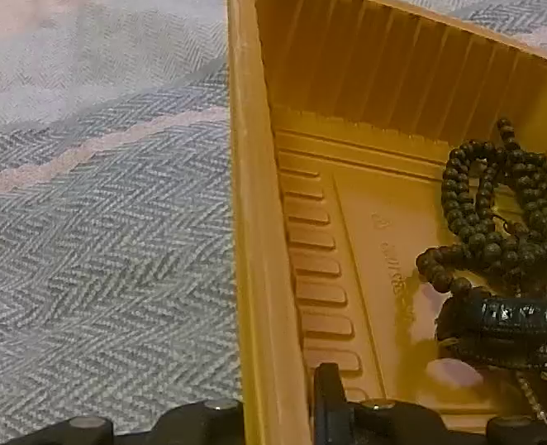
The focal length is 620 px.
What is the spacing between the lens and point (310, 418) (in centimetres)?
11.0

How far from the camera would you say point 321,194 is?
9.99 inches

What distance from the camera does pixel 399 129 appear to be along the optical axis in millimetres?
308

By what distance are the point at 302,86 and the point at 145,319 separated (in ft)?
0.455

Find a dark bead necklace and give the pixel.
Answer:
(497,208)

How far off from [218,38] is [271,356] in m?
0.391

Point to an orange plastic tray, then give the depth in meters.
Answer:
(480, 66), 0.296 meters

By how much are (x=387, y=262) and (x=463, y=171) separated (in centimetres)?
8.0

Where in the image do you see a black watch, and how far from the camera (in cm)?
(530, 323), 18.3 cm

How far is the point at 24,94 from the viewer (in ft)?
1.662

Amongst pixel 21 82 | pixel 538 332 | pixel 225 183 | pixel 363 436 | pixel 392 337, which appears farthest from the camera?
pixel 21 82

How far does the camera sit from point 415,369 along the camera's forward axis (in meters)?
0.199

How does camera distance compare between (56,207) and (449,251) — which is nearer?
(449,251)

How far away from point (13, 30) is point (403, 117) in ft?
1.632

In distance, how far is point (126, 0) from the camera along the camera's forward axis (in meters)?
0.572

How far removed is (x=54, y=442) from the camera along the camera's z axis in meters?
0.085

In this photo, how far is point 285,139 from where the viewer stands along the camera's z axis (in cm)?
27.4

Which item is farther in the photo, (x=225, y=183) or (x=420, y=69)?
(x=225, y=183)

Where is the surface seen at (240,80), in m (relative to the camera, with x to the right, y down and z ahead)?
(-0.010, -0.043, 0.185)

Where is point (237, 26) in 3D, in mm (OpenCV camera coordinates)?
(-13, -69, 210)
